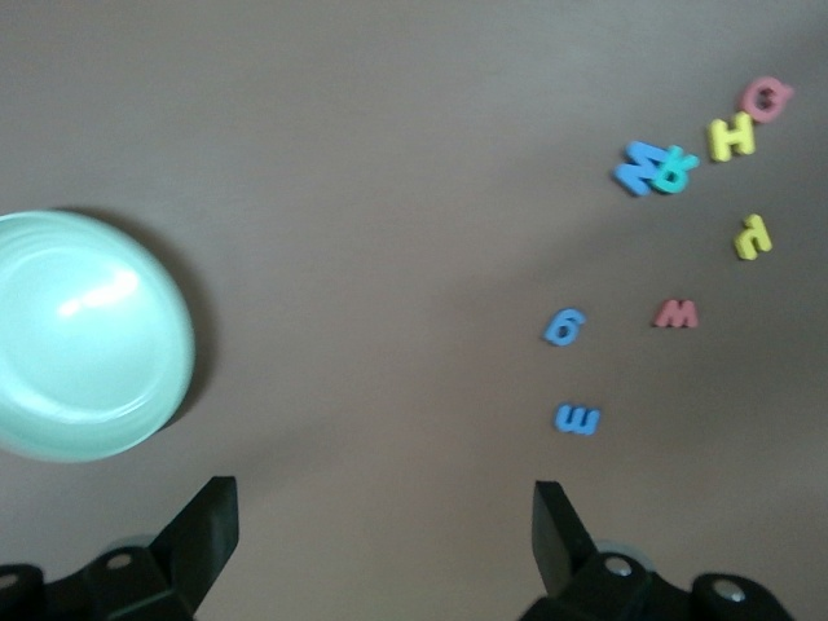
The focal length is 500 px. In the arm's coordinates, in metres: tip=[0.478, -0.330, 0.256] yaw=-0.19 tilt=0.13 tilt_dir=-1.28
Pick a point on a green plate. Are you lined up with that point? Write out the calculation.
Green plate: at (84, 338)
Going straight down, the gripper lands at: (386, 326)
Gap right in the image ≈ -0.246 m
Gap up in the image ≈ -0.001 m
Image right, in the arm's axes = (cos(yaw), sin(yaw)) = (cos(-0.19), sin(-0.19)) = (0.982, -0.189)
Image up, in the arm's axes = (-sin(yaw), cos(yaw)) = (0.189, 0.982)
Move = gap right × image right + gap up × image up = -0.246 × (0.982, -0.189) + (-0.001) × (0.189, 0.982) = (-0.242, 0.046) m
Goal = tip + move = (0.478, -0.330) + (-0.242, 0.046) = (0.236, -0.284) m
Distance to move = √((-0.242)² + 0.046²) = 0.246 m
Lined up (within 0.02 m)? 0.246 ≥ 0.02, so no
